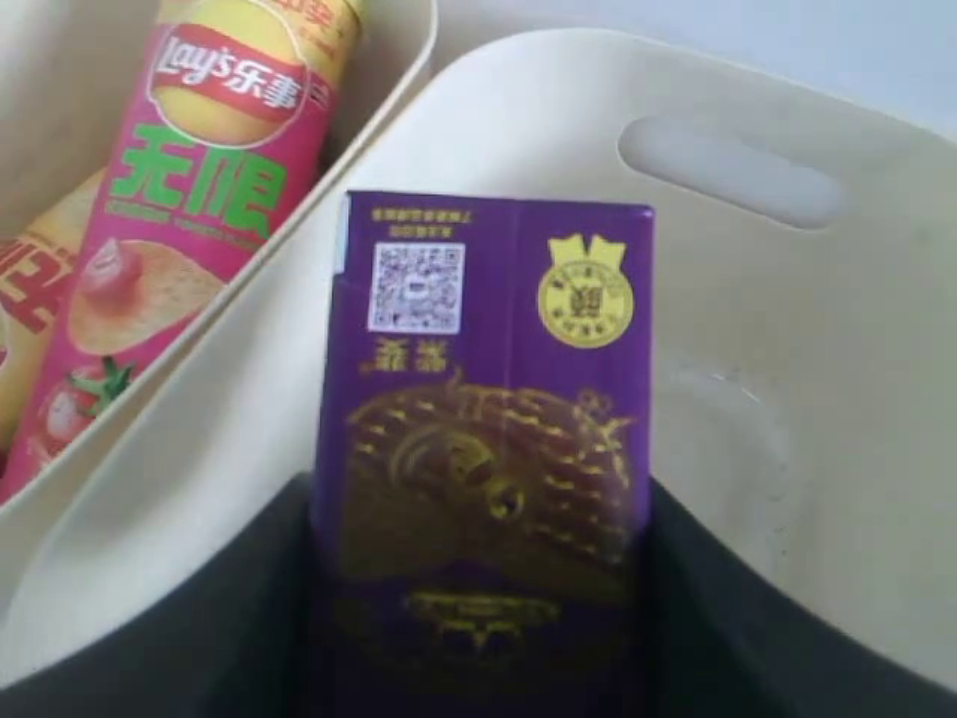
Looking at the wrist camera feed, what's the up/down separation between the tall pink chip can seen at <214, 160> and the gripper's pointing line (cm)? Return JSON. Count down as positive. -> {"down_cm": -3.9}
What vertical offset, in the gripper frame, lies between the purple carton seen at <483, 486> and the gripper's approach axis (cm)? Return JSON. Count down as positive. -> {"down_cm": -2.0}
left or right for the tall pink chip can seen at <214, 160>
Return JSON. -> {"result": "left"}
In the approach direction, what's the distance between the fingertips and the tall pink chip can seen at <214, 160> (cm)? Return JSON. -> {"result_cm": 13.7}
